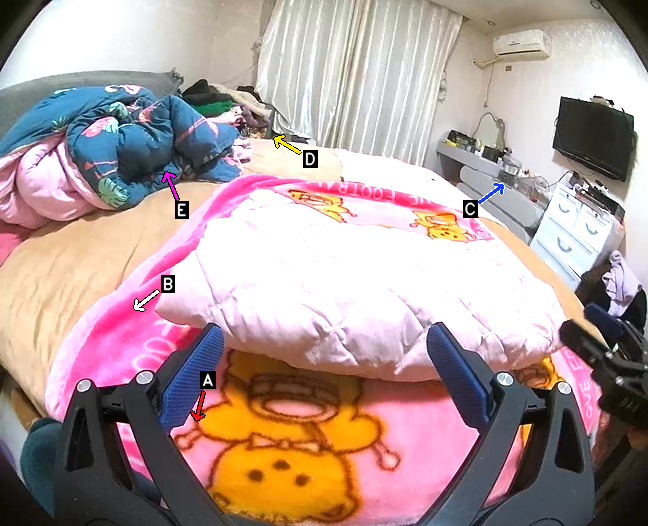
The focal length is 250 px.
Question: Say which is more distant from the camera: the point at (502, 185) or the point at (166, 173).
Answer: The point at (502, 185) is more distant.

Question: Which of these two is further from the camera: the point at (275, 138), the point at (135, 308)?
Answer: The point at (275, 138) lies farther out.

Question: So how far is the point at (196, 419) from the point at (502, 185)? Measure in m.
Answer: Roughly 2.248 m.

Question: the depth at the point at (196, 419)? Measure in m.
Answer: Looks like 0.193 m.

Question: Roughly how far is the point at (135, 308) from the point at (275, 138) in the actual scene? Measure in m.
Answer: 2.456 m or so.

